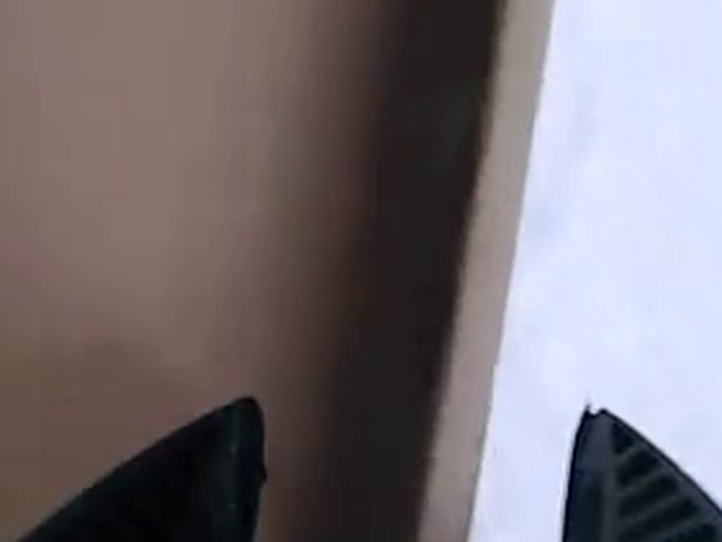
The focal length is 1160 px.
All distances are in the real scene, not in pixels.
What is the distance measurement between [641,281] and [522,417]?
2.9cm

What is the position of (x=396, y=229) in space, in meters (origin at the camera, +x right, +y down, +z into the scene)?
(0.006, -0.007, 0.191)

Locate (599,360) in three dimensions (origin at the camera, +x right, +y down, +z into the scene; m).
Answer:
(0.038, 0.014, 0.183)

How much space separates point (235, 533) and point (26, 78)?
10.7 centimetres

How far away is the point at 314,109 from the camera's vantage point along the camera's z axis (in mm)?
196

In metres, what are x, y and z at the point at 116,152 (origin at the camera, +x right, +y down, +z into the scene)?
(-0.042, -0.020, 0.198)

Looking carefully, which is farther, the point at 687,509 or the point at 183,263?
the point at 183,263

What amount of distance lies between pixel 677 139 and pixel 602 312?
31 mm

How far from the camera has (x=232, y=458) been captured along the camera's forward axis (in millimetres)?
128

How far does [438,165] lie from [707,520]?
0.089 m

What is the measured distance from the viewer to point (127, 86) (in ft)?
0.656

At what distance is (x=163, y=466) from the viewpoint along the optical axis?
0.124 meters

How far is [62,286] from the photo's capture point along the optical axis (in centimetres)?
19.5

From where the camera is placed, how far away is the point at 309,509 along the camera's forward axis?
0.183 meters

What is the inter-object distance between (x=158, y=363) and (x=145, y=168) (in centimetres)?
3.3

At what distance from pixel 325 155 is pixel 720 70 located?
66mm

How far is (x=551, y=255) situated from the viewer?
0.186 meters

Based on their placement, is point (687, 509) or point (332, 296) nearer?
point (687, 509)

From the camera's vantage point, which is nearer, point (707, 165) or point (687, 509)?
point (687, 509)

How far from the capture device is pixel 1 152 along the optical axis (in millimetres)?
200

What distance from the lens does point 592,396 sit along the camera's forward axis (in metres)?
0.182
